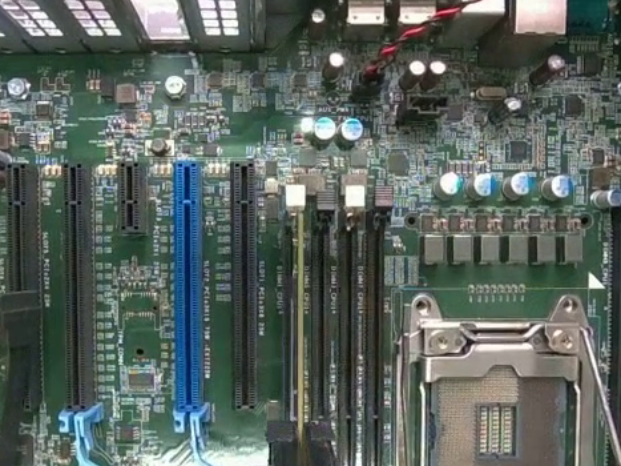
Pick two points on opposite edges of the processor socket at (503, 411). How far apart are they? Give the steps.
Actual size ≈ 7.6 cm
Opposite edges: (398, 411), (595, 412)
Apparent size = √((595 − 398)² + (412 − 411)²) = 197 px
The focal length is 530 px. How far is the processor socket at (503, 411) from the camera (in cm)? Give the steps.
Distance from the camera = focal length × actual size ÷ apparent size = 530 × 7.6 ÷ 197 = 20.4 cm
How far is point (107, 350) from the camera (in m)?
0.20
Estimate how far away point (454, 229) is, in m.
0.20
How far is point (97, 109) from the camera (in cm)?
19.6
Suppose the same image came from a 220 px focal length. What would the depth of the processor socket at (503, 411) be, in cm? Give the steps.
Distance from the camera = focal length × actual size ÷ apparent size = 220 × 7.6 ÷ 197 = 8.5 cm
